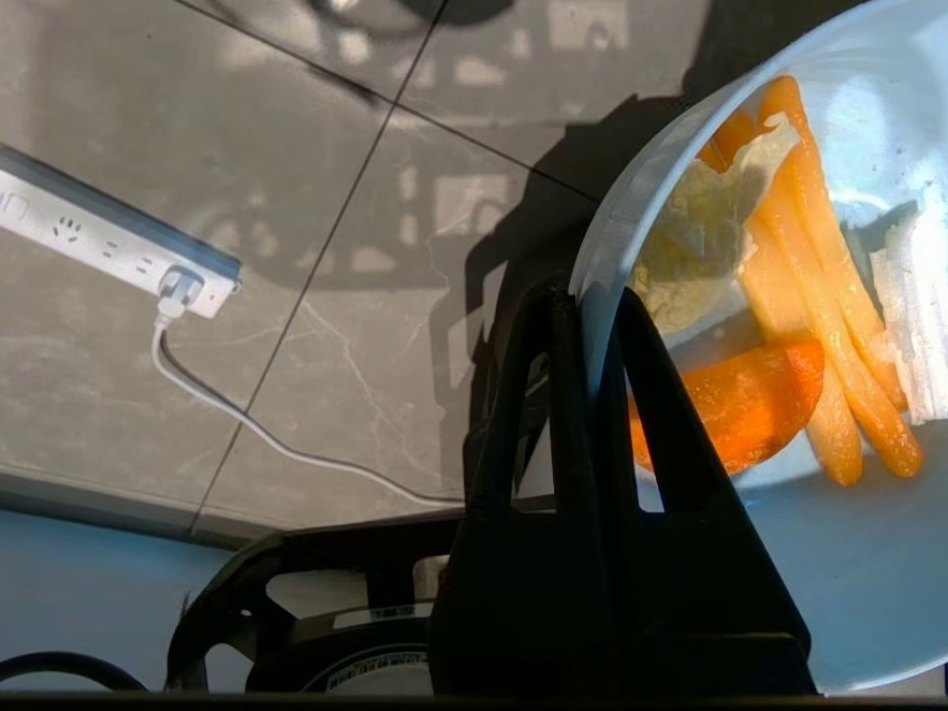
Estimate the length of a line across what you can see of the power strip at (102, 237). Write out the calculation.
Actual span ≈ 6.2 cm
Edges: (90, 265), (119, 201)
Span in pixels = √((119 − 90)² + (265 − 201)²) = 70 px
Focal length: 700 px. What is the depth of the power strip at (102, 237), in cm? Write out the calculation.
Distance from the camera = focal length × actual span ÷ span in pixels = 700 × 6.2 ÷ 70 = 62.0 cm
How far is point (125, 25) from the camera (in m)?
0.52
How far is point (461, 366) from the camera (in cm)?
79.8
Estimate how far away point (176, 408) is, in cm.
78.3
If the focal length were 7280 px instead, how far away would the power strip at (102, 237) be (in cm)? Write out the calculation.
Distance from the camera = focal length × actual span ÷ span in pixels = 7280 × 6.2 ÷ 70 = 644.8 cm
